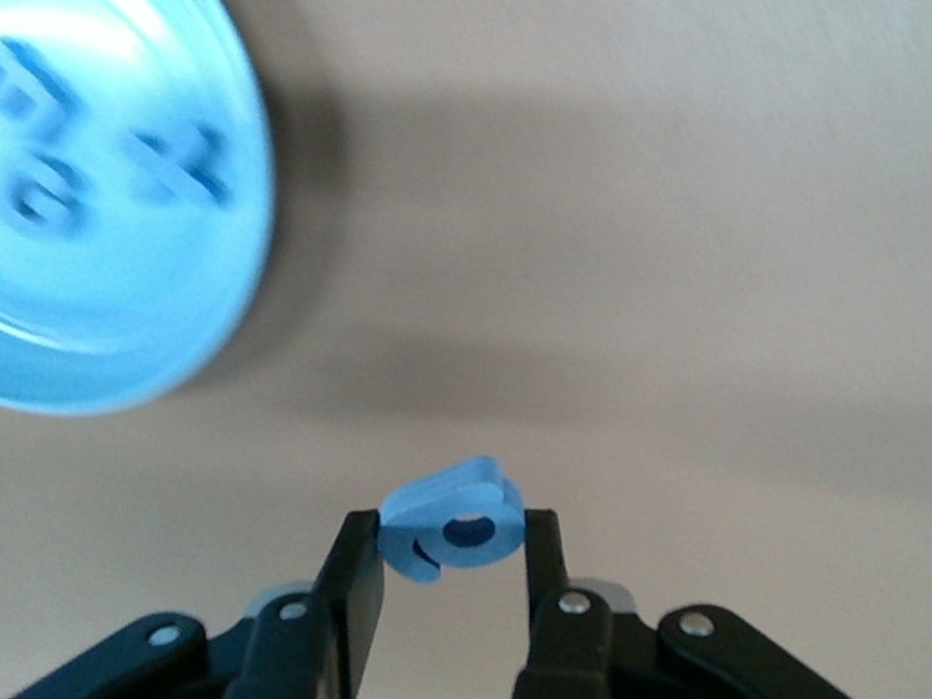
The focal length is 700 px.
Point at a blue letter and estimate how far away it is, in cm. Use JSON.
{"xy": [452, 515], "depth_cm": 14.3}
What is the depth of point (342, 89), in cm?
23.9
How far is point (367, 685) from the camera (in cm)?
32.0
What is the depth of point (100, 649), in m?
0.105
